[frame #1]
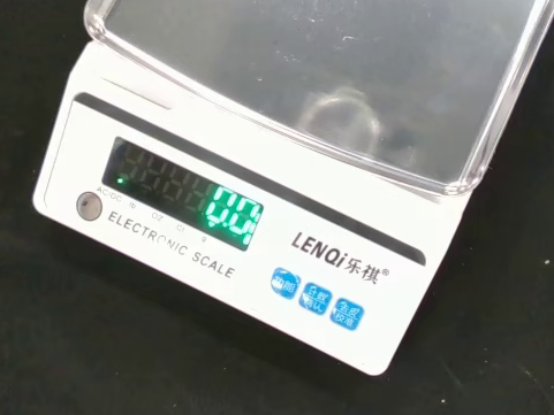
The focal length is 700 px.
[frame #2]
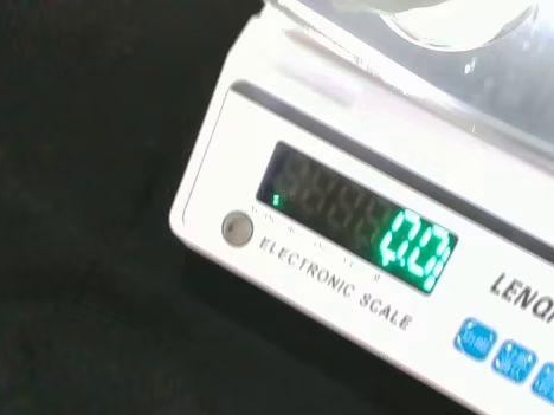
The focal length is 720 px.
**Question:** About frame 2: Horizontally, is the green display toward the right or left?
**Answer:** right

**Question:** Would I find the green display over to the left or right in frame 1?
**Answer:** left

